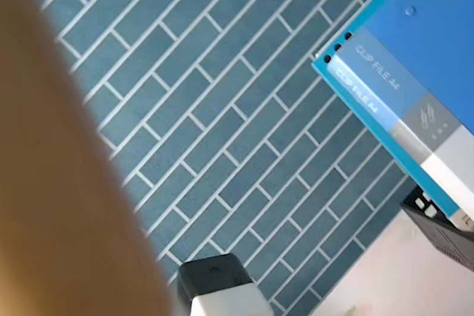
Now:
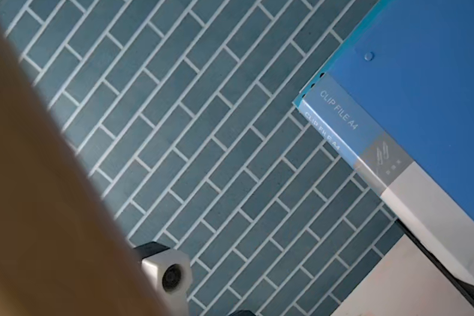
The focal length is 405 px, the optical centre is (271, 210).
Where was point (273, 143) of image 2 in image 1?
[256, 124]
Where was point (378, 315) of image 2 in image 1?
[376, 305]
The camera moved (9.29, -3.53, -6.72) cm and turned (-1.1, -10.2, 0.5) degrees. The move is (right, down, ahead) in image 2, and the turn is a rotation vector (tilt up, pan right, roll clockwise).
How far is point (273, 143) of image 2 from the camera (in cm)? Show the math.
Same point in image 1: (256, 124)
Lens distortion: small, but non-square pixels can throw off triangulation
Estimated depth ≈ 76.3 cm
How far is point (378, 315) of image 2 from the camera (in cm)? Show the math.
Same point in image 1: (376, 305)
Lens distortion: small, but non-square pixels can throw off triangulation
Estimated depth ≈ 62.7 cm
